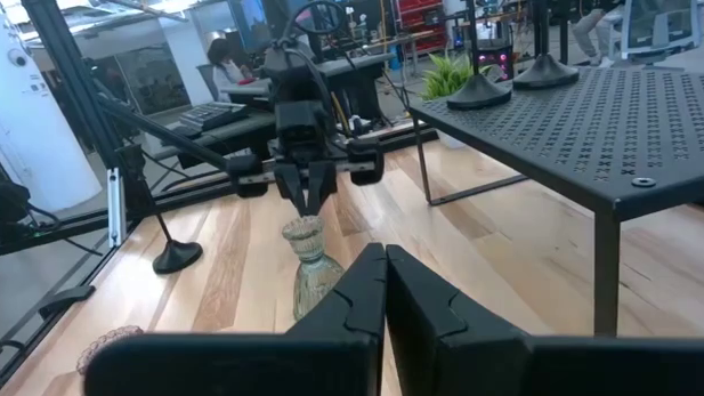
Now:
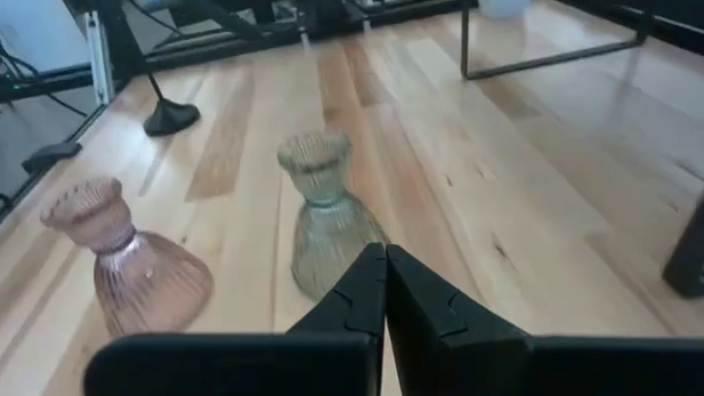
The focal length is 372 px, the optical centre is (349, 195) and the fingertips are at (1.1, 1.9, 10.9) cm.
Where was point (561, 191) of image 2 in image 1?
[510, 301]
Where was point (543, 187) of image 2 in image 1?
[495, 299]
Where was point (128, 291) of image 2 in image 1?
out of view
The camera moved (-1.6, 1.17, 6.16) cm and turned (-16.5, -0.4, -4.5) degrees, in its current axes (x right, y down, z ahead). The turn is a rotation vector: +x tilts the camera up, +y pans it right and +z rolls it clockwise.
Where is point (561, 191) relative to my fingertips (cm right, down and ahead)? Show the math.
In image 1: (510, 301)
Lens distortion: small
Corrected for the turn = (510, 301) rotated by (16.5, 0.4, 4.5) degrees = (502, 203)
Disparity in x = 502 − 561 = -59 px
Pixels from centre = 502 − 349 = 153 px
Depth = (focal length × move right − pixels from centre × move ahead) / disparity = (372 × (-1.6) − 153 × 6.16) / (-59) = (-595.2 − 942.48) / (-59) = -1537.68 / (-59) = 26.1 cm
Right of the camera = (x − centre x) × depth / focal length = (561 − 349) × 26.1 / 372 = 14.9 cm
Down from the camera = (y − centre y) × depth / focal length = (191 − 195) × 26.1 / 372 = -0.3 cm
From the fingertips = (right, down, depth) − fingertips = (14.9, -0.3, 26.1) − (1.1, 1.9, 10.9) = (13.8, -2.2, 15.2) cm
If I closed now, would that point be between the fingertips? no
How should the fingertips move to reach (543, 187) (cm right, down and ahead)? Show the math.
In image 1: (495, 299)
Lens distortion: small
Corrected for the turn = (495, 299) rotated by (16.5, 0.4, 4.5) degrees = (488, 200)
Disparity in x = 488 − 543 = -55 px
Pixels from centre = 488 − 349 = 139 px
Depth = (focal length × move right − pixels from centre × move ahead) / disparity = (372 × (-1.6) − 139 × 6.16) / (-55) = (-595.2 − 856.24) / (-55) = -1451.44 / (-55) = 26.4 cm
Right of the camera = (x − centre x) × depth / focal length = (543 − 349) × 26.4 / 372 = 13.8 cm
Down from the camera = (y − centre y) × depth / focal length = (187 − 195) × 26.4 / 372 = -0.6 cm
From the fingertips = (right, down, depth) − fingertips = (13.8, -0.6, 26.4) − (1.1, 1.9, 10.9) = (12.7, -2.5, 15.5) cm
If I closed now, would that point be between the fingertips? no
